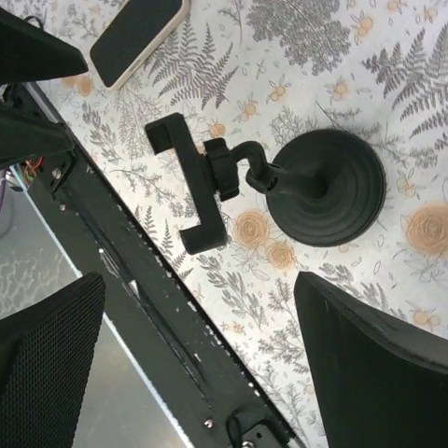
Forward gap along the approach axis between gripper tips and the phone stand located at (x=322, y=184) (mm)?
191 millimeters.
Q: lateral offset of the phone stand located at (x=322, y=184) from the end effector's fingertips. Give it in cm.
Right by 11.1 centimeters.
